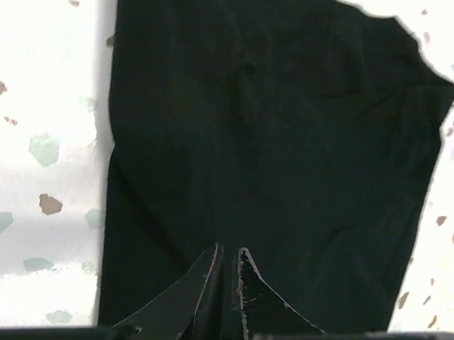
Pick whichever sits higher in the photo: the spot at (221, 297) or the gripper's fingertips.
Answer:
The gripper's fingertips
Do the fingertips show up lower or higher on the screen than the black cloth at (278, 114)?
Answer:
Lower
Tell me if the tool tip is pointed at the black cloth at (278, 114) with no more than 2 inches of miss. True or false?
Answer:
True
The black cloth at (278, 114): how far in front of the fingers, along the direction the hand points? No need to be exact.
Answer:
About 0.11 meters
